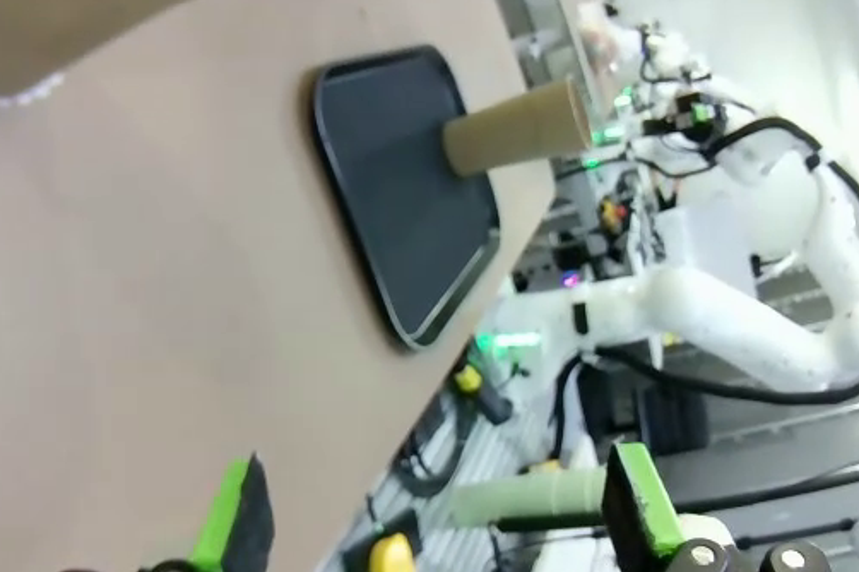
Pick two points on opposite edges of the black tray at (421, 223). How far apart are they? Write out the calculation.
True size: about 26.3 cm
Opposite edges: (367, 58), (454, 312)
Size in the image = sqrt((454 - 367)^2 + (312 - 58)^2) = 268 px
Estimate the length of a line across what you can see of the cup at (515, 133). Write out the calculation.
True size: about 7.0 cm
Opposite edges: (508, 100), (522, 162)
Size in the image = sqrt((522 - 508)^2 + (162 - 100)^2) = 64 px
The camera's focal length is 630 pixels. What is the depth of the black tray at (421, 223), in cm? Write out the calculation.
Distance = focal length * true size / size in the image = 630 * 26.3 / 268 = 61.8 cm
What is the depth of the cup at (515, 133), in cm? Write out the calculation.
Distance = focal length * true size / size in the image = 630 * 7.0 / 64 = 68.9 cm
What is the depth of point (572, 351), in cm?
104.0
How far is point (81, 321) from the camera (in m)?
0.278
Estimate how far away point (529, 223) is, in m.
0.955
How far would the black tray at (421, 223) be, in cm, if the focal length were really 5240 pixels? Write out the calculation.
Distance = focal length * true size / size in the image = 5240 * 26.3 / 268 = 514.2 cm
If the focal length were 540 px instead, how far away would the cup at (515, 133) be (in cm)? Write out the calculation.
Distance = focal length * true size / size in the image = 540 * 7.0 / 64 = 59.1 cm
